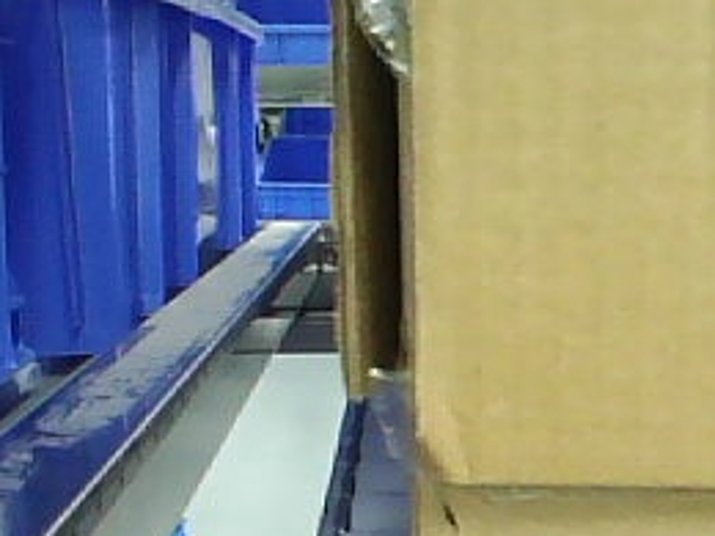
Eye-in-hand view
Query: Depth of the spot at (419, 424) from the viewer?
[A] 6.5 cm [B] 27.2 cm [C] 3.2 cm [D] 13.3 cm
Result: B
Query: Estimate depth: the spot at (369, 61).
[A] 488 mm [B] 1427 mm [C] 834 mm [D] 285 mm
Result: D
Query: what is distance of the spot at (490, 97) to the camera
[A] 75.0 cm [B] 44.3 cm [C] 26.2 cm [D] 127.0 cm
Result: C
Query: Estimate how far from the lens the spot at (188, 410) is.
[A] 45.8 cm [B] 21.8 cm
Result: A
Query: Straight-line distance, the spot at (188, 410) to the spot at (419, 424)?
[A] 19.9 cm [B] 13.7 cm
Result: A
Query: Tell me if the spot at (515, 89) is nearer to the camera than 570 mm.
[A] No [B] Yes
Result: B
